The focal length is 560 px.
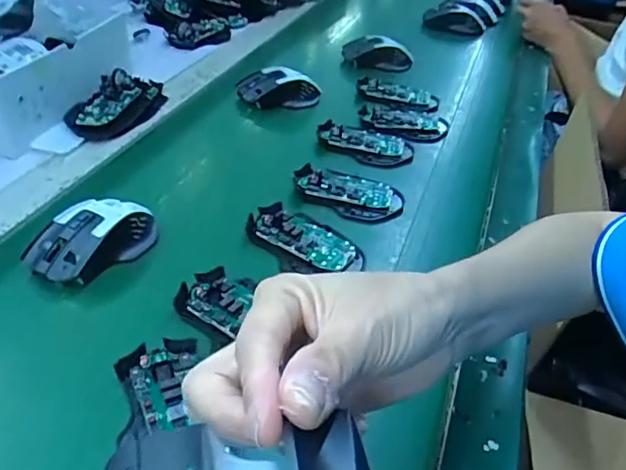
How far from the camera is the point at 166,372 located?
393mm

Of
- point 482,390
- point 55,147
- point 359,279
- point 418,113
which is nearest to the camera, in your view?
point 359,279

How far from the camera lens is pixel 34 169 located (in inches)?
23.78

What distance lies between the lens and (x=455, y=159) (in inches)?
26.86

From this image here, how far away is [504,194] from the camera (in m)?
0.637

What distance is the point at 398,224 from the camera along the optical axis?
0.562m

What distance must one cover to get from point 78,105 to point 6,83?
0.105 m

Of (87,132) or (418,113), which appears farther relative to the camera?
(418,113)

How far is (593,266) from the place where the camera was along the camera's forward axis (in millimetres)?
357

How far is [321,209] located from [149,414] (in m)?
0.274

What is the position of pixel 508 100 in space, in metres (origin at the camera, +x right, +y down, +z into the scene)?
(0.292, -0.201, 0.825)

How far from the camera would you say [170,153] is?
0.691m

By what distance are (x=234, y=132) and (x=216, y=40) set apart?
29.5cm

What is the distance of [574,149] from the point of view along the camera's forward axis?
2.638 feet

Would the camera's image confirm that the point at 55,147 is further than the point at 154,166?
No

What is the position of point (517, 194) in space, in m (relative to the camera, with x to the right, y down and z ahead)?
(0.240, -0.048, 0.644)

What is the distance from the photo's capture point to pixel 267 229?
51.8cm

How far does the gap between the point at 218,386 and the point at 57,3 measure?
2.165ft

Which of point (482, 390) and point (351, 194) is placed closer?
point (482, 390)

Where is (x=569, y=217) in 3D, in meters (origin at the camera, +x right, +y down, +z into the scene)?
(0.176, -0.012, 0.376)

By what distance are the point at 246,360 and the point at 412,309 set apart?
3.00 inches

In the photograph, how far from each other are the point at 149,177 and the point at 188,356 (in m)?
0.340

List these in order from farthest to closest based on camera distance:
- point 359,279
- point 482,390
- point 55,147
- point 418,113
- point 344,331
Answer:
1. point 418,113
2. point 55,147
3. point 482,390
4. point 359,279
5. point 344,331
